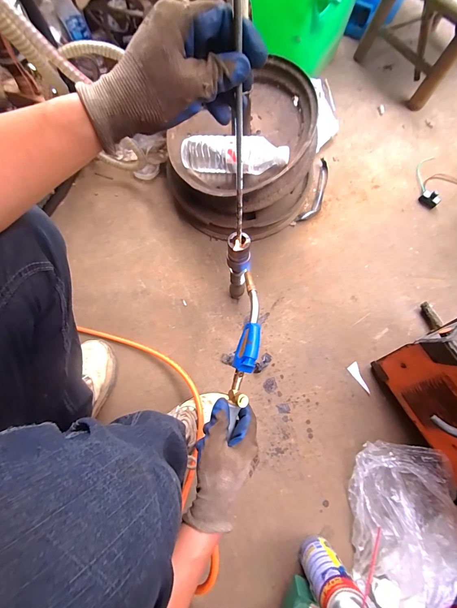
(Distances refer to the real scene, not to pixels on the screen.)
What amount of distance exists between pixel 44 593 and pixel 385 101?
1.211 meters

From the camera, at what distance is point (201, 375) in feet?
2.126

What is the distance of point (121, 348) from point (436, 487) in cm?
65.4

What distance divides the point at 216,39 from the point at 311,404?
0.614 m

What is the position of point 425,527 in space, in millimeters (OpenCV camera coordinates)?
(360, 410, 530)

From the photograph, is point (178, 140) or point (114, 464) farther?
point (178, 140)

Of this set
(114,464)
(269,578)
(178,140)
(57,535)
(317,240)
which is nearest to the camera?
(57,535)

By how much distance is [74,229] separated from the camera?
752mm

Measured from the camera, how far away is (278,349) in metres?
0.661

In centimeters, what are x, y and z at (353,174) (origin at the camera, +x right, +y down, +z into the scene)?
(35.0, -36.4, 81.2)

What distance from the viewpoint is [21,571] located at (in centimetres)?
10.7

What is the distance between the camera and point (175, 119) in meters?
0.253

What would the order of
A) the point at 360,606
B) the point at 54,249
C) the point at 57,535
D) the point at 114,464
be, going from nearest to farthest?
the point at 57,535 → the point at 114,464 → the point at 54,249 → the point at 360,606

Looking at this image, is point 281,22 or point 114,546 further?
point 281,22

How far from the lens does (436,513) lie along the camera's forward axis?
535 millimetres

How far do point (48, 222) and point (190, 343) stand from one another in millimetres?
387

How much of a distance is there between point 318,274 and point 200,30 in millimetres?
569

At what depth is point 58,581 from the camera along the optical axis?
10.9 cm

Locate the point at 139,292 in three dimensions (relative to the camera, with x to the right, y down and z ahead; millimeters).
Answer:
(-218, -28, 705)

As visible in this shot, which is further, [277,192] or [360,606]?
[277,192]

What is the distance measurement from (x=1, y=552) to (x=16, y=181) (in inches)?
10.33

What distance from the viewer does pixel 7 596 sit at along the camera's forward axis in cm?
10.3

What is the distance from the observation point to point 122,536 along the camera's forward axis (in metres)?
0.128
